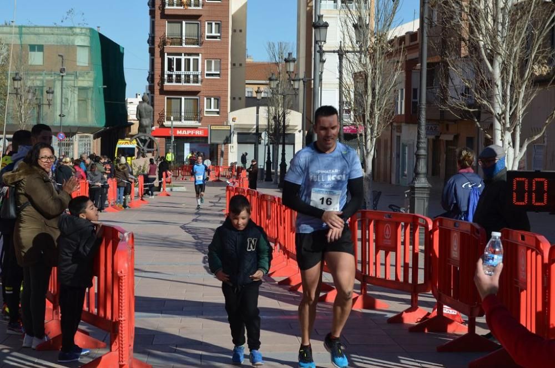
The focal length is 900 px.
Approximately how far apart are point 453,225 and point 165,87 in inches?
2692

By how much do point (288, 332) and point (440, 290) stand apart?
1.42m

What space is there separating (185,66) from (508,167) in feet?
192

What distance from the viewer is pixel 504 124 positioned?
19.3 meters

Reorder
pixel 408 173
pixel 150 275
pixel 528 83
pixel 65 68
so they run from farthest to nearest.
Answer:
pixel 65 68 > pixel 408 173 > pixel 528 83 > pixel 150 275

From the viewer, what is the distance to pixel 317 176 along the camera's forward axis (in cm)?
654

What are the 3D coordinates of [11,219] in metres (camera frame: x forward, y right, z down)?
(7.75, -2.28, 0.30)

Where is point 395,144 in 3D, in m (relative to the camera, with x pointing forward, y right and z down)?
(53.78, 7.02, -2.33)

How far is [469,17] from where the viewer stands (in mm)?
19031

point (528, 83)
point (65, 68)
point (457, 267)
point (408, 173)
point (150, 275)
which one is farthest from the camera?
point (65, 68)

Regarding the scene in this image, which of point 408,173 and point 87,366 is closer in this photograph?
point 87,366

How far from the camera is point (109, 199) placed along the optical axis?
27.5 meters

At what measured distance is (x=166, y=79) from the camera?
74750 mm

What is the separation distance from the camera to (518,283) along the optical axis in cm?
614

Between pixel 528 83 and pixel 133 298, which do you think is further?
pixel 528 83

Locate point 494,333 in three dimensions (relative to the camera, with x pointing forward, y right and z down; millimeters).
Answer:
(3105, 745, 514)

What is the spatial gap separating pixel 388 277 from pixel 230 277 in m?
2.74

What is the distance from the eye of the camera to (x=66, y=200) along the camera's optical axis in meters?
7.23

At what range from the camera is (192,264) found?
1370cm

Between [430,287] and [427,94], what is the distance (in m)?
34.9

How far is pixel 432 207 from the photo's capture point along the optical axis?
32.2 m

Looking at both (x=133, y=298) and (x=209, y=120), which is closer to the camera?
(x=133, y=298)

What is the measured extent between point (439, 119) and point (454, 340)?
36151 mm
